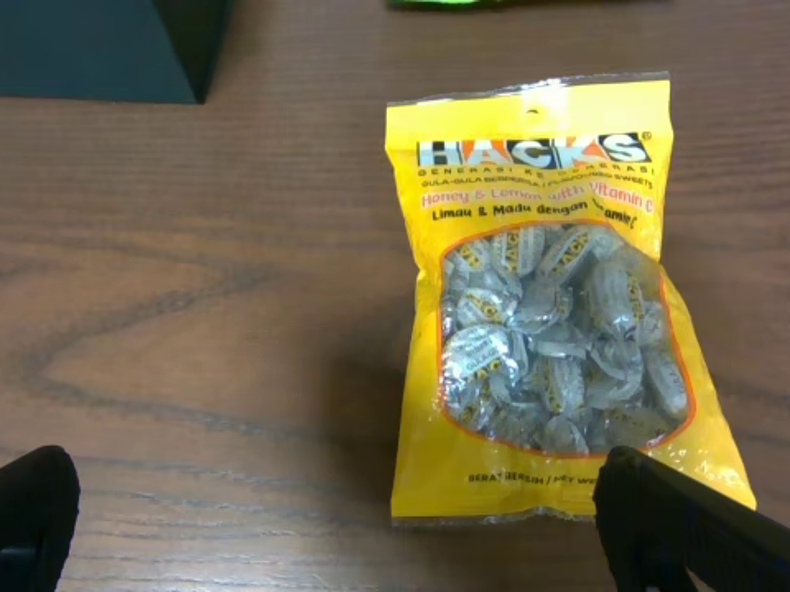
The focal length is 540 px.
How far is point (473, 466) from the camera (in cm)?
17.5
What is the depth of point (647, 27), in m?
0.26
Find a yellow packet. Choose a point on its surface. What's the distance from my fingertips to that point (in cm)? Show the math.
Where the fingertips would meet: at (332, 489), depth: about 9.5 cm
Yellow packet: at (560, 372), depth: about 17.6 cm
Ahead = object depth - fingertip depth = 17.6 - 9.5 = 8.1 cm
Right of the fingertips: about 7.5 cm
Down from the fingertips: about -0.9 cm
Total distance = sqrt(ahead^2 + right^2 + down^2) = sqrt(8.1^2 + 7.5^2 + (-0.9)^2) = 11.1 cm
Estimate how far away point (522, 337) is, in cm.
18.0
